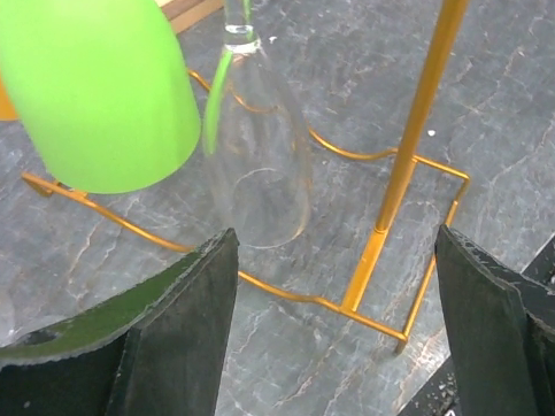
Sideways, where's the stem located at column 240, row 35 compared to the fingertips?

Looks like 0.036 metres to the left.

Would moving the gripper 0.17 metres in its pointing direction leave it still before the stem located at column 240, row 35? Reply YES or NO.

NO

